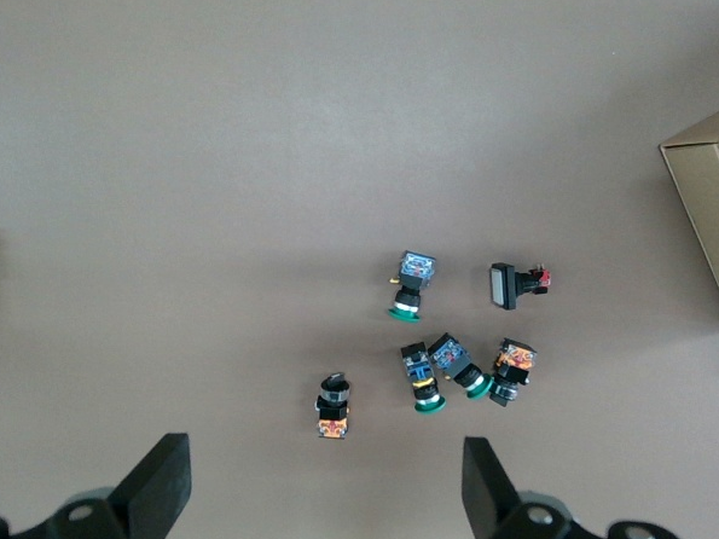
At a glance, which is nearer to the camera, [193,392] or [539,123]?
[539,123]

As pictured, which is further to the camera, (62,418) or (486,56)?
(62,418)

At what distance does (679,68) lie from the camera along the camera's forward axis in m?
0.52

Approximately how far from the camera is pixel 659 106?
522mm

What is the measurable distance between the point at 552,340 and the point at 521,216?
15.8cm

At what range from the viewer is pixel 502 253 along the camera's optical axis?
553mm

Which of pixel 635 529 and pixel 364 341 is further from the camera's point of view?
pixel 364 341

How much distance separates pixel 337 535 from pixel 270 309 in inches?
12.85

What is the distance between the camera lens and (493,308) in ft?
1.85

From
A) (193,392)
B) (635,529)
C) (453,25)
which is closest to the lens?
(635,529)

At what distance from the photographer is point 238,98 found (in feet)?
1.73

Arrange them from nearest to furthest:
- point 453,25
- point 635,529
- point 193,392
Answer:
point 635,529 < point 453,25 < point 193,392

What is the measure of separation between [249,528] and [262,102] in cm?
55.0

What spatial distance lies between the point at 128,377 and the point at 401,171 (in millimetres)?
426

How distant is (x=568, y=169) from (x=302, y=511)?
0.55 metres

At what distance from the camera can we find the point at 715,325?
56.4cm

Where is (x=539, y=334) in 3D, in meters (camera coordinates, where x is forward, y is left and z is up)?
(0.570, -0.221, -0.079)

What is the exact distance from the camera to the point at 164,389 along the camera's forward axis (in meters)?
0.59

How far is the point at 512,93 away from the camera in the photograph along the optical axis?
52.3 cm

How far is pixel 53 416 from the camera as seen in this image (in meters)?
0.60

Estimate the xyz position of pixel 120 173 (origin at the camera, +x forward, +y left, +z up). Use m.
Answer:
(0.545, 0.279, 0.112)

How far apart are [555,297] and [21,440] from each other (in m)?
0.71

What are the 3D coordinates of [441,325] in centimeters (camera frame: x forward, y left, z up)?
(57.0, -10.0, -6.9)
